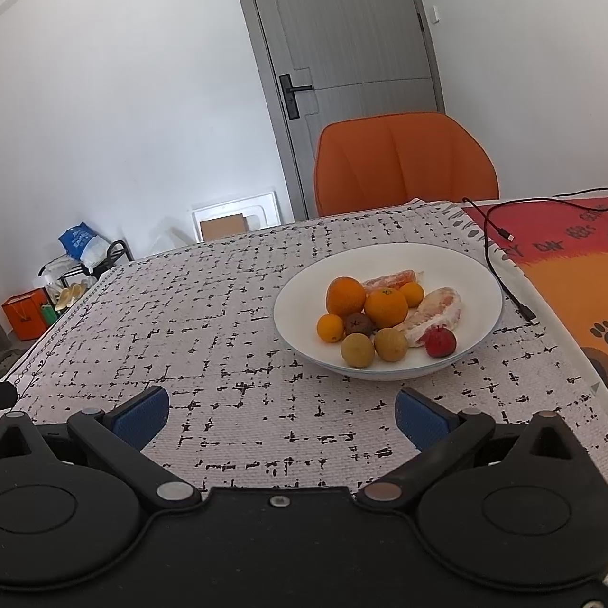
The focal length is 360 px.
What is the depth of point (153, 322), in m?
0.419
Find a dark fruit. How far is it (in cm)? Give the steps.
Pixel: (359, 324)
Edges: (343, 322), (375, 325)
Apparent size = √((375 - 343)² + (325 - 322)²) = 32 px
Real size ≈ 2.7 cm
Depth = focal length × real size / apparent size = 360 × 2.7 / 32 = 30.4 cm
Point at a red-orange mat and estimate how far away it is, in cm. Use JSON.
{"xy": [578, 276], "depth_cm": 30.7}
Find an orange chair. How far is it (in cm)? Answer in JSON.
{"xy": [405, 162], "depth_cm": 80.9}
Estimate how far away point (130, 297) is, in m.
0.521
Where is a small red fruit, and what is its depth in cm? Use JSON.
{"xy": [441, 341], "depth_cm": 25.3}
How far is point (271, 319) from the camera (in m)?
0.376
